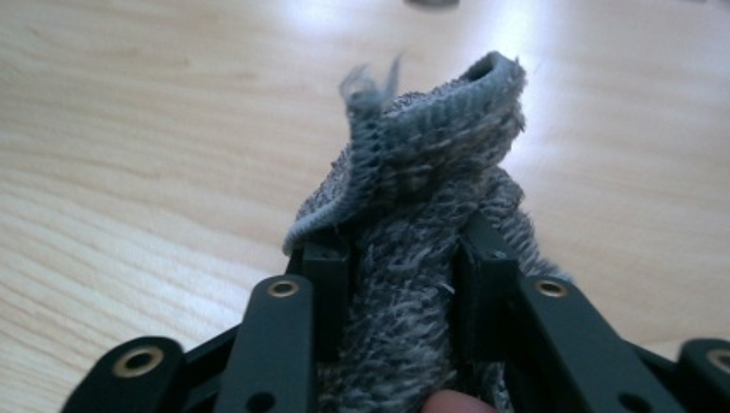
Q1. When you look at this photo, can you tell me which of the two, point (615, 193) or point (402, 26), is positioned farther away from the camera that took it? Use a full sentence.
A1. Looking at point (615, 193) and point (402, 26), the one further back is point (402, 26).

Q2. Estimate, in the real 3D scene, the distance from point (290, 221) to point (245, 288). Round it. Use a full sentence.
A2. Point (245, 288) lies at a distance from point (290, 221) of about 4 cm.

Q3. Tell which is farther away: point (706, 35) or point (290, 221). Use a full sentence.
A3. Between point (290, 221) and point (706, 35), the one that lies farther from the camera is point (706, 35).

